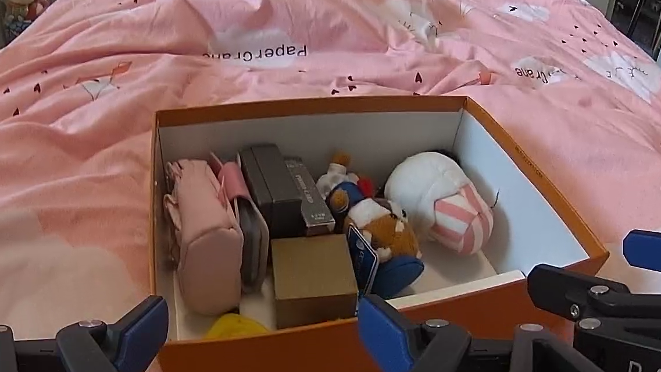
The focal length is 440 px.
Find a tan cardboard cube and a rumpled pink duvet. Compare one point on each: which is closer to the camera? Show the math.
Tan cardboard cube: at (311, 277), depth ≈ 26.5 cm
Rumpled pink duvet: at (261, 32), depth ≈ 61.5 cm
Comparison: 26.5 < 61.5
Answer: tan cardboard cube
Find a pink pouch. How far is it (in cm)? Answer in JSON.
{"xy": [206, 242], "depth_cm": 25.9}
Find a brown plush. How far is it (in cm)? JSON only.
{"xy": [384, 231], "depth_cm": 29.0}
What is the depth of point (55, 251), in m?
0.26
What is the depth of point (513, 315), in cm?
22.0
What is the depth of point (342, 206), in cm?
30.3
